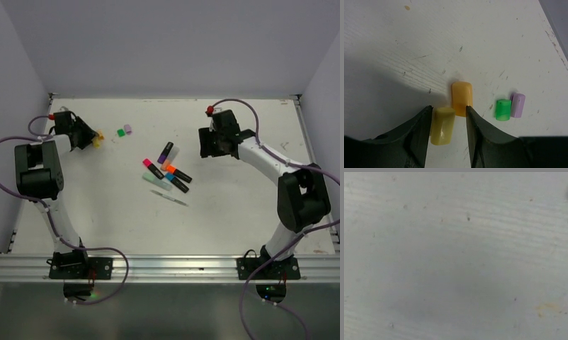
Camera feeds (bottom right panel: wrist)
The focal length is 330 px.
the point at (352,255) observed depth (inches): 9
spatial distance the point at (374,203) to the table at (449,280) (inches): 3
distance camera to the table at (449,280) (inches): 9
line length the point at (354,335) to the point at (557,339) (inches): 6
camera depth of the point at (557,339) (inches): 9
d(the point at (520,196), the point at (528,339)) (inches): 4
